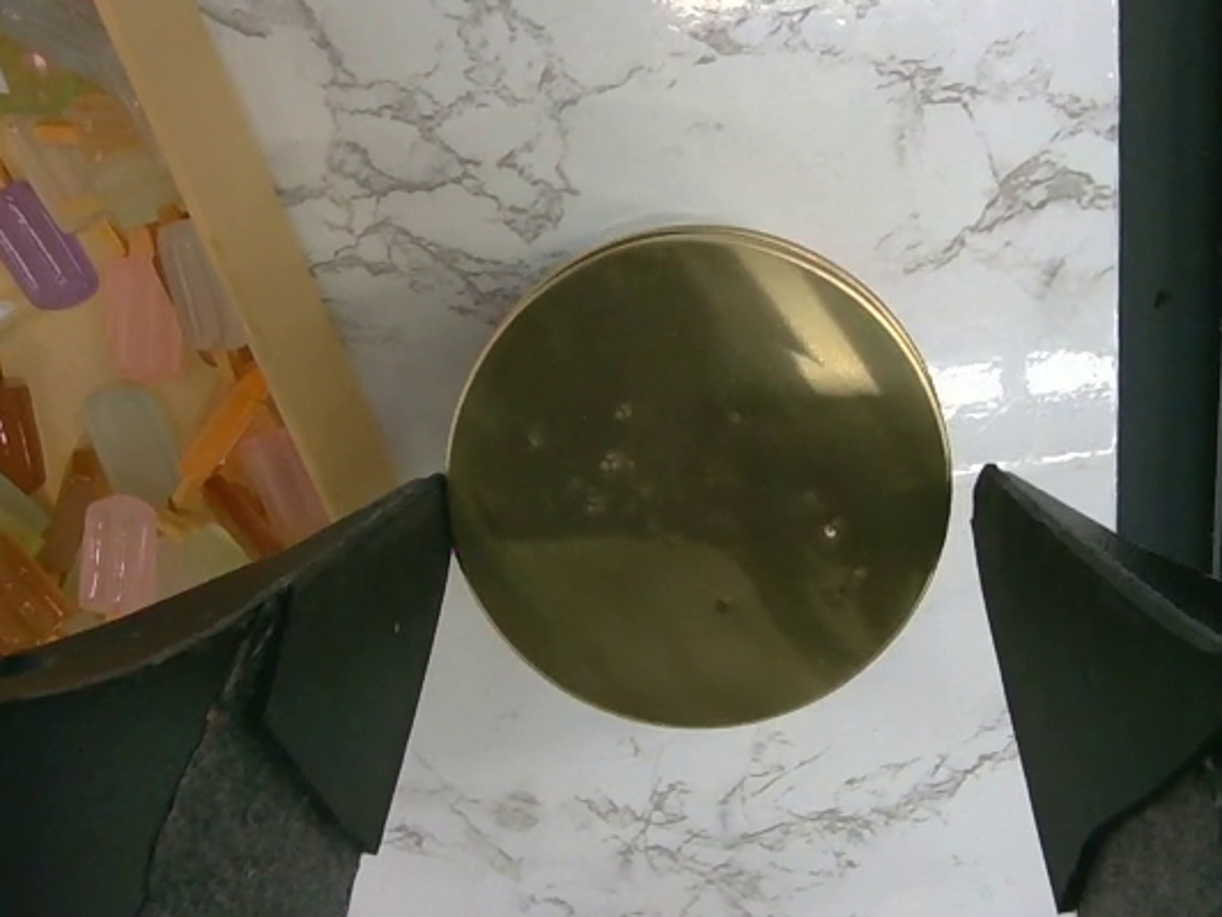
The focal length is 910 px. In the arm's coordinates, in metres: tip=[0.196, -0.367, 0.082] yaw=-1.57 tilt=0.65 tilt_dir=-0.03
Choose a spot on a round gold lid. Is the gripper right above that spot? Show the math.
Round gold lid: pixel (701, 472)
Spot straight below the gripper: (710, 494)
Gap right in the picture ≈ -0.001 m
Gap up in the picture ≈ 0.008 m
Picture right, in the arm's axes = (cos(yaw), sin(yaw)) = (cos(-1.57), sin(-1.57)) = (0.001, -1.000)
Picture up, in the arm's axes = (-sin(yaw), cos(yaw)) = (1.000, 0.001)
Move = gap right × picture right + gap up × picture up = -0.001 × (0.001, -1.000) + 0.008 × (1.000, 0.001) = (0.008, 0.001) m
Target = tip + move = (0.196, -0.367) + (0.008, 0.001) = (0.204, -0.366) m
Distance to move = √(0.008² + 0.001²) = 0.008 m
Lined up (within 0.02 m)? 0.008 < 0.02, so yes
